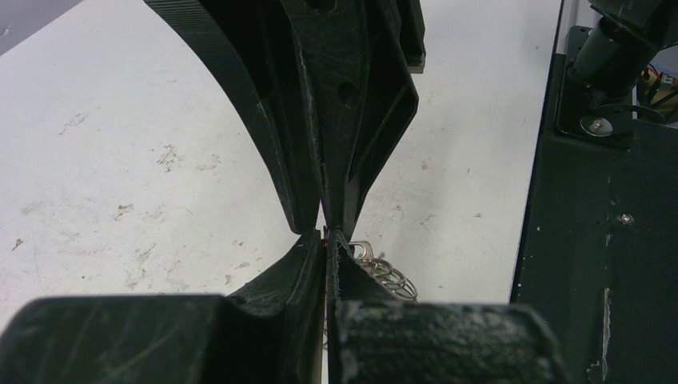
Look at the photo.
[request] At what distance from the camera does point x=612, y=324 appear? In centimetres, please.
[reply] About 25.4 centimetres from the camera.
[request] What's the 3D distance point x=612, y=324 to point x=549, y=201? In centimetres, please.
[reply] About 10.9 centimetres.
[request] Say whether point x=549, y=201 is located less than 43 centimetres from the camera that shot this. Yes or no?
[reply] yes
